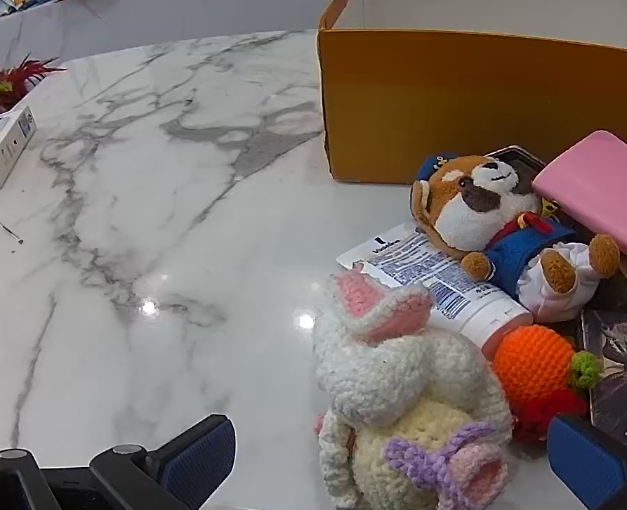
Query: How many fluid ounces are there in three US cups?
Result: Three US cups hold 24 US fluid ounces.
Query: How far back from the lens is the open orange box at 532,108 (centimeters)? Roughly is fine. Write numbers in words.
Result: thirty-one centimetres
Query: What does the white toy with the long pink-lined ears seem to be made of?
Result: Crocheted yarn
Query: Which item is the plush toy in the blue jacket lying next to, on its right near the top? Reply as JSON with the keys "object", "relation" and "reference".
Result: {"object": "plush toy in blue jacket", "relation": "next to", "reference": "pink item"}
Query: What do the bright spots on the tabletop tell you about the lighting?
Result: Overhead lights reflecting off it
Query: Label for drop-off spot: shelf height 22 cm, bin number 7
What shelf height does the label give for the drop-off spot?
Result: 22 cm
